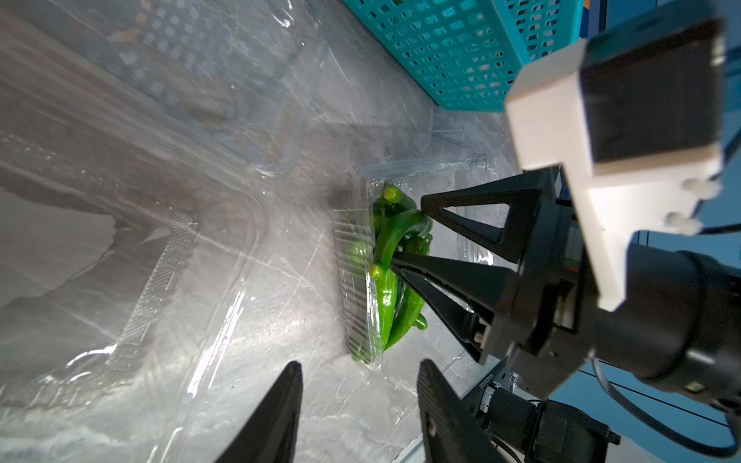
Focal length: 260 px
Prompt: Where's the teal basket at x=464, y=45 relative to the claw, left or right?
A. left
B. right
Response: B.

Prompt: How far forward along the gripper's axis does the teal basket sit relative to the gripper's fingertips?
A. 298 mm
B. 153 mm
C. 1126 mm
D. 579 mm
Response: B.

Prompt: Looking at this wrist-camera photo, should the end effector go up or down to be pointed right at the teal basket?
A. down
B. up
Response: B.

